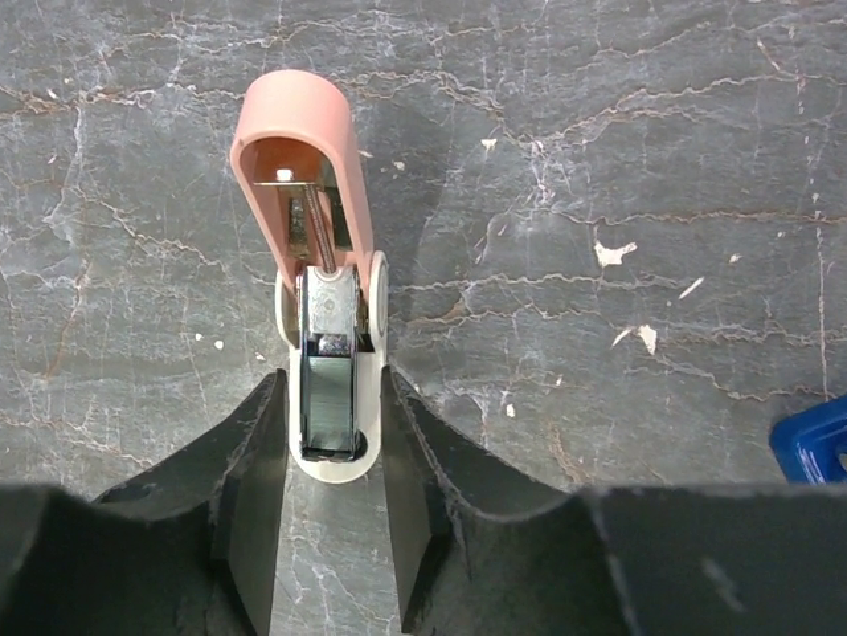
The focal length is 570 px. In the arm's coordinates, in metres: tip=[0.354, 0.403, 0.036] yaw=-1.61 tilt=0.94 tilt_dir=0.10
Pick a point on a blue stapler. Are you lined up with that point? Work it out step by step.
Blue stapler: pixel (835, 443)
Spot straight below the gripper: (334, 384)
Gap right in the image ≈ 0.124 m
Gap up in the image ≈ -0.014 m
Image right, in the arm's axes = (cos(yaw), sin(yaw)) = (cos(-1.61), sin(-1.61)) = (-0.039, -0.999)
Image up, in the arm's axes = (-sin(yaw), cos(yaw)) = (0.999, -0.039)
Move = gap right × image right + gap up × image up = 0.124 × (-0.039, -0.999) + (-0.014) × (0.999, -0.039) = (-0.019, -0.123) m
Target = tip + move = (0.354, 0.403) + (-0.019, -0.123) = (0.335, 0.280) m
Distance to move = √((-0.019)² + (-0.123)²) = 0.124 m
Lined up (within 0.02 m)? 0.124 ≥ 0.02, so no
